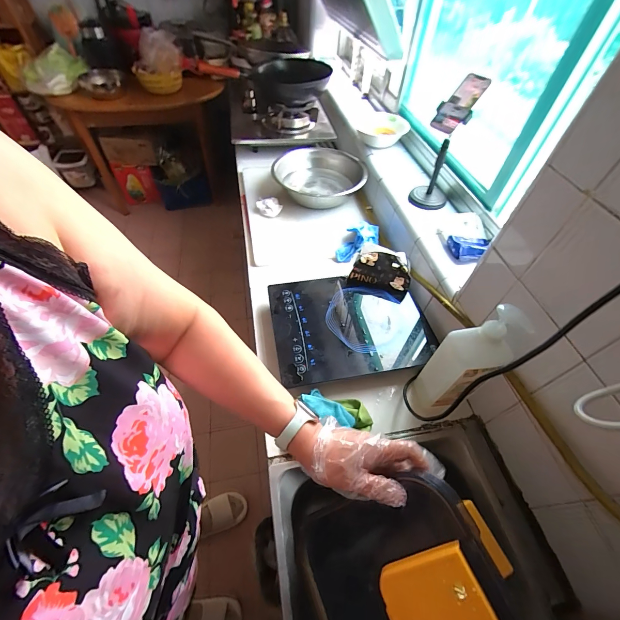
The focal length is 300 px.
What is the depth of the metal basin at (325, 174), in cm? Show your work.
Endpoints: (271, 174), (367, 174)
Physical size ≈ 34.7 cm
Size in pixels = 367 - 271 = 96 px
Depth = focal length · physical size / size in pixels = 300 · 34.7 / 96 = 108.4 cm
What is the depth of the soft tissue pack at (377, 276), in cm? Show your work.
Endpoints: (353, 265), (410, 280)
Physical size ≈ 15.8 cm
Size in pixels = √((410 - 353)² + (280 - 265)²) = 59 px
Depth = focal length · physical size / size in pixels = 300 · 15.8 / 59 = 80.3 cm
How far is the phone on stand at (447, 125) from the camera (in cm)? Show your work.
Endpoints: (472, 73), (421, 209)
Physical size ≈ 39.7 cm
Size in pixels = √((472 - 421)² + (209 - 73)²) = 145 px
Depth = focal length · physical size / size in pixels = 300 · 39.7 / 145 = 82.1 cm
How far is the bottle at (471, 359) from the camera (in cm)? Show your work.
Endpoints: (410, 400), (526, 315)
Physical size ≈ 26.8 cm
Size in pixels = √((526 - 410)² + (400 - 315)²) = 144 px
Depth = focal length · physical size / size in pixels = 300 · 26.8 / 144 = 55.8 cm
